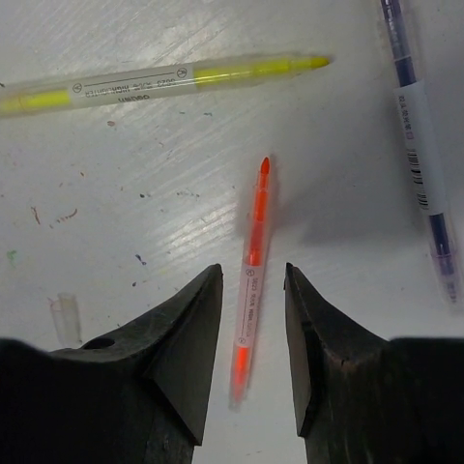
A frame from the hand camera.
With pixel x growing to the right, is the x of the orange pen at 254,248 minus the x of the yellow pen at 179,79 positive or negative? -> positive
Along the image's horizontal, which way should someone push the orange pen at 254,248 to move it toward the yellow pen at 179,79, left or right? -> left
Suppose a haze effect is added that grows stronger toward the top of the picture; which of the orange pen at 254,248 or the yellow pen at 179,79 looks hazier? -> the yellow pen
